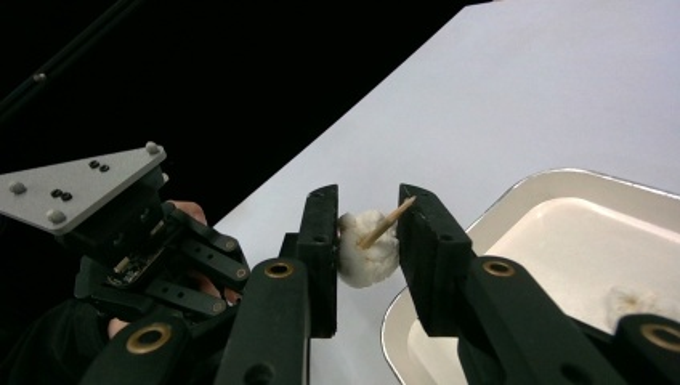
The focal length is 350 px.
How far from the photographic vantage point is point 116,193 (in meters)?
0.17

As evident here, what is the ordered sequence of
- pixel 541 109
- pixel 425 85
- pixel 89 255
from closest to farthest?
pixel 89 255
pixel 541 109
pixel 425 85

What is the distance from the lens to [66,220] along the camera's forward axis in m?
0.16

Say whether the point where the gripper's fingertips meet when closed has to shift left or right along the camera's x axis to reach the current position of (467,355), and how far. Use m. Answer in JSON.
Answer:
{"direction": "right", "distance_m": 0.018}

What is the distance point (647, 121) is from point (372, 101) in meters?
0.32

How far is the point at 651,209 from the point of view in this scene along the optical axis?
0.16 metres

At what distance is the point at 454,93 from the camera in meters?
0.37

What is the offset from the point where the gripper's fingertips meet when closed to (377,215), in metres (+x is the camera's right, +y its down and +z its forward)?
(0.001, 0.000, -0.021)

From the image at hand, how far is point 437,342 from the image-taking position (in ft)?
0.63

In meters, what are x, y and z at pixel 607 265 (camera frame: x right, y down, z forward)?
(0.128, 0.035, 0.166)

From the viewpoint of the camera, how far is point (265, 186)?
0.51 meters

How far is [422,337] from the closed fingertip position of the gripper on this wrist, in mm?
121

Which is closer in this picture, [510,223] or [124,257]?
[124,257]

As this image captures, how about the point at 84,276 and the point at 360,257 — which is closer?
the point at 360,257

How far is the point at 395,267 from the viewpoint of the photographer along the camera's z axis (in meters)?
0.09

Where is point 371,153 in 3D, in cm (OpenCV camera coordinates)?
(3.6, -4.3, 38.8)

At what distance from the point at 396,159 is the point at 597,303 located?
21.6cm

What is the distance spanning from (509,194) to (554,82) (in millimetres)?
141

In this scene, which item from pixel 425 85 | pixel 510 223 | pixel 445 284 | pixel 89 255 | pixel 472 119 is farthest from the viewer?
pixel 425 85

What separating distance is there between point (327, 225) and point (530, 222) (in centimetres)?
17.2

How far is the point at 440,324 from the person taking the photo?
79mm

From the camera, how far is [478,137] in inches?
11.59

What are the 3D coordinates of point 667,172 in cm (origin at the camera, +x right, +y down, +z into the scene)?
(17.2, -1.0, 18.1)

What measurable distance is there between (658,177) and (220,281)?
0.24m

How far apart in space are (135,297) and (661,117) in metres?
0.32

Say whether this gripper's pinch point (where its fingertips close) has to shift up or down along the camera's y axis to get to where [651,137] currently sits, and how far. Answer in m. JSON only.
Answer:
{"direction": "up", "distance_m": 0.038}

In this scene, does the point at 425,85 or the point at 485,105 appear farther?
the point at 425,85
